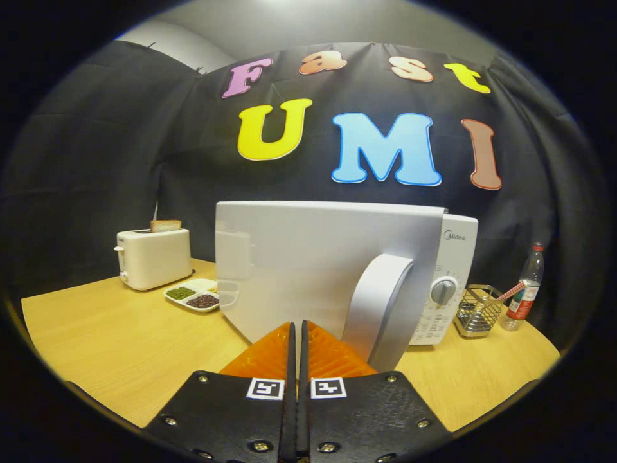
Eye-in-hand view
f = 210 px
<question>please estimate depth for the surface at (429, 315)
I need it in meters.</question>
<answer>0.24</answer>
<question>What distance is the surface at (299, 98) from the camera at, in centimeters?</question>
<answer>65</answer>
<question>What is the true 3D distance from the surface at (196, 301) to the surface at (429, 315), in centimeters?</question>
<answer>45</answer>
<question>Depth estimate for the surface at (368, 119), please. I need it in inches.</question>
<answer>23</answer>
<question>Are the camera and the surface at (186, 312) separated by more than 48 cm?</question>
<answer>No</answer>
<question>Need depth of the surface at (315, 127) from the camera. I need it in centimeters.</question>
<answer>63</answer>
